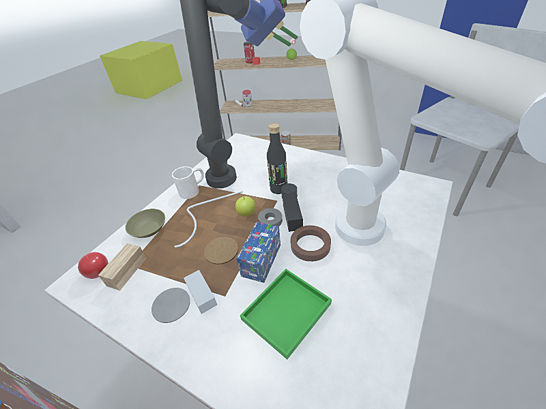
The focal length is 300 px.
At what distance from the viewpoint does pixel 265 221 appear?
883 mm

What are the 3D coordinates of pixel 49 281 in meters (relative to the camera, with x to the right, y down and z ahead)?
(-1.177, 0.408, 1.601)

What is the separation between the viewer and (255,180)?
106.7 cm

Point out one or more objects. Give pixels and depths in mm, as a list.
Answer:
- coaster (221, 250): 834 mm
- bowl (145, 223): 938 mm
- mug (188, 183): 980 mm

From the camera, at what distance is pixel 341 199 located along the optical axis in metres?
0.959

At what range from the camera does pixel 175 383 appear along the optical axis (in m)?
0.605

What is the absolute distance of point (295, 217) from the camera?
0.849 metres

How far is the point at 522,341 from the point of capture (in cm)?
120.8

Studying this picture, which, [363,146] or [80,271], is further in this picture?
[80,271]

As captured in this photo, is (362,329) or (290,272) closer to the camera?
(362,329)

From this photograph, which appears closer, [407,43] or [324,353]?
[407,43]

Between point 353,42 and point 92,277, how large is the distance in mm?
805

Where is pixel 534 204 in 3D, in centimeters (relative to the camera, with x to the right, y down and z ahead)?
(151.0, -0.2, 175.9)

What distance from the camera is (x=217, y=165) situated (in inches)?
39.59

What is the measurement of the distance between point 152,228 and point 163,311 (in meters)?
0.297

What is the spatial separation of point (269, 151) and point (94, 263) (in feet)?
1.820

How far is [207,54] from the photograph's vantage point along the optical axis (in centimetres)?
79.9

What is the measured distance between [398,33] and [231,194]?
2.181 feet
